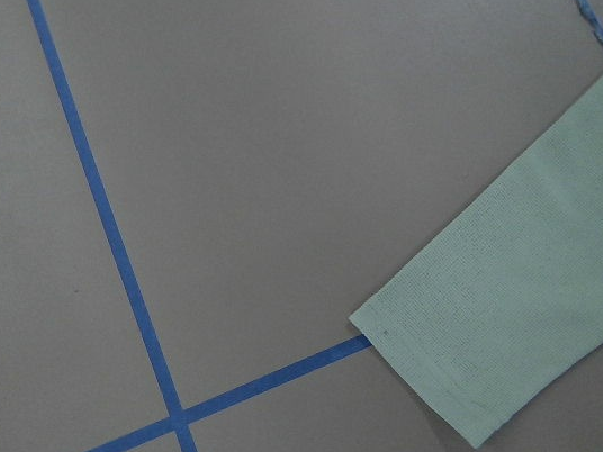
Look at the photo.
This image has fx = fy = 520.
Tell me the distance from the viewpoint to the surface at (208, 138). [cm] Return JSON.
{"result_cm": 40.0}
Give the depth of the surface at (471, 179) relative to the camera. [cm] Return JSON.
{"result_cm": 38.8}
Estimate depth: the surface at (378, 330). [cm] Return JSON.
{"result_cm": 36.9}
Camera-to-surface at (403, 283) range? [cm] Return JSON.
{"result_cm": 37.4}
